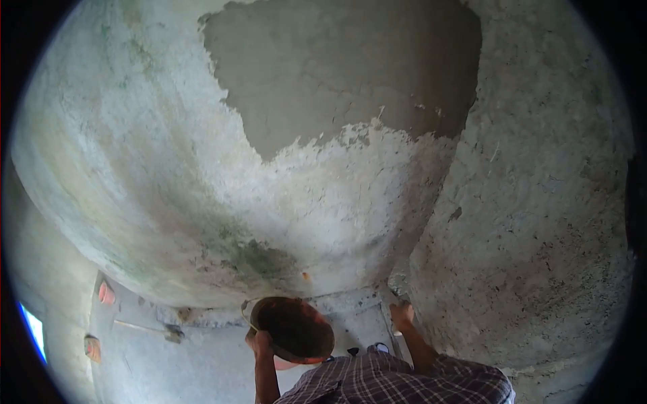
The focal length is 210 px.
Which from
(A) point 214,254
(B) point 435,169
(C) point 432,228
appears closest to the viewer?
(B) point 435,169

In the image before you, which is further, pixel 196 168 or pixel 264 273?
pixel 264 273

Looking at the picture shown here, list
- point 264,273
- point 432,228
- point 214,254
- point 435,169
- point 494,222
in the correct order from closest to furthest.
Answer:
point 494,222 → point 435,169 → point 214,254 → point 432,228 → point 264,273

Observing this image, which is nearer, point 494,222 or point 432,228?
point 494,222

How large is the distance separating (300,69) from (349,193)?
1.254 ft

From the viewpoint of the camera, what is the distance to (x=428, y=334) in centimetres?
96.2

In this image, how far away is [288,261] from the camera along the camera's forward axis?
85.0 centimetres

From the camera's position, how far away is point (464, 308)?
63.3 centimetres

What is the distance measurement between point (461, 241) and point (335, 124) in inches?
23.21

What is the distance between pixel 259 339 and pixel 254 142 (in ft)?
1.634

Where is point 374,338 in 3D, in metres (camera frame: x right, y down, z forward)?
(0.333, 0.877, 1.137)

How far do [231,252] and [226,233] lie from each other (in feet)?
0.417

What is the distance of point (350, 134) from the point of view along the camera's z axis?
47.1 cm

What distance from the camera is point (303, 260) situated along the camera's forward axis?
2.864ft

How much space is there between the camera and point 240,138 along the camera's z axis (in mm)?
421

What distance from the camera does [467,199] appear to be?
0.554 m

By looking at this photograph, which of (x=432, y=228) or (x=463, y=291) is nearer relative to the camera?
(x=463, y=291)

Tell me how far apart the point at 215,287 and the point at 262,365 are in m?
0.754

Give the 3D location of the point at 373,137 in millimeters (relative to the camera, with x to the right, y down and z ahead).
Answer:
(124, -168, 485)

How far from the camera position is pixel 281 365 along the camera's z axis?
1.795 ft

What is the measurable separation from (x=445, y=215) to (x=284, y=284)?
2.860ft

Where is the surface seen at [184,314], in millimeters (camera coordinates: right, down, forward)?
(-1115, 871, 1220)

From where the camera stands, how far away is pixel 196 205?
53.8 cm
